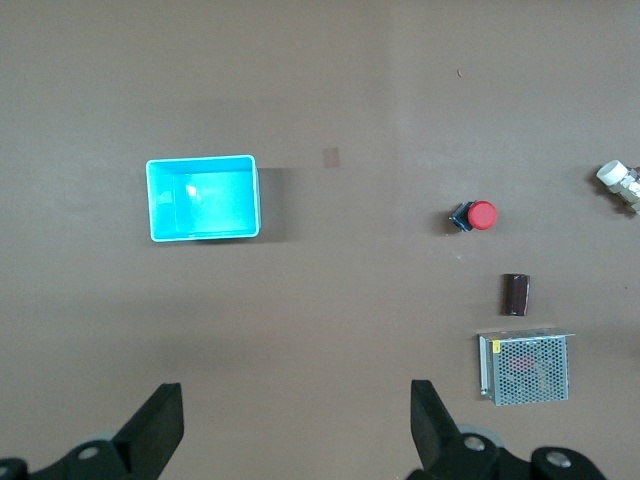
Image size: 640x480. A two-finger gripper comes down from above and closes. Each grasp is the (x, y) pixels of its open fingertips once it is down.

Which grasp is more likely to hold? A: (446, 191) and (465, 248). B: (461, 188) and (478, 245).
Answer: B

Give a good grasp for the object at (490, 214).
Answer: [[473, 195], [475, 237]]

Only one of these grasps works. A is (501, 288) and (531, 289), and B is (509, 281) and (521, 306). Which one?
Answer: A

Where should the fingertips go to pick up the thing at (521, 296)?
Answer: [[501, 292], [529, 295]]

